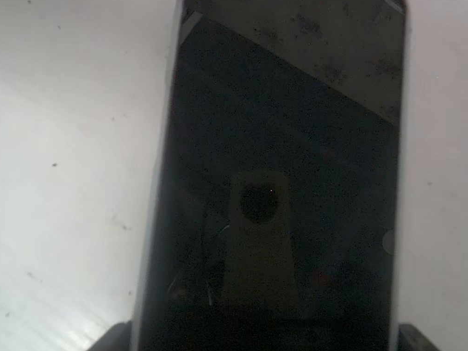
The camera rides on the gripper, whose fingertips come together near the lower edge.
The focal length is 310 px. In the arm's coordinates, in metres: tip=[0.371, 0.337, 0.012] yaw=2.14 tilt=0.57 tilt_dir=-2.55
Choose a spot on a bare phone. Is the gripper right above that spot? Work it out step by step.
Bare phone: pixel (264, 342)
Going straight down, the gripper lands at: (255, 339)
Gap right in the picture ≈ 0.002 m
Gap up in the picture ≈ 0.002 m
Picture right, in the arm's axes = (cos(yaw), sin(yaw)) = (cos(2.14), sin(2.14)) = (-0.539, 0.842)
Picture up, in the arm's axes = (-sin(yaw), cos(yaw)) = (-0.842, -0.539)
Move = gap right × picture right + gap up × picture up = 0.002 × (-0.539, 0.842) + 0.002 × (-0.842, -0.539) = (-0.003, 0.001) m
Goal = tip + move = (0.371, 0.337) + (-0.003, 0.001) = (0.368, 0.338) m
Distance to move = √((-0.003)² + 0.001²) = 0.003 m
Lined up (within 0.02 m)? 0.003 < 0.02, so yes
